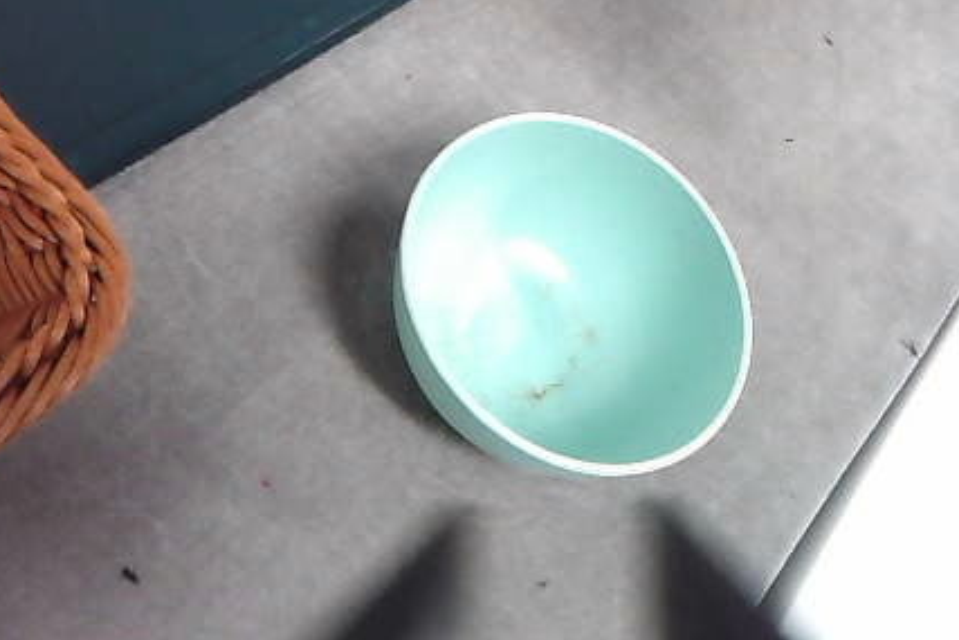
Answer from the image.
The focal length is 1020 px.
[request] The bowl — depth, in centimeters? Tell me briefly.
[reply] The bowl sits 37.3 cm from the camera.
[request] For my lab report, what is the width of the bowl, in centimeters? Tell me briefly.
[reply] From the image, the width of the bowl is estimated at 11.8 cm.
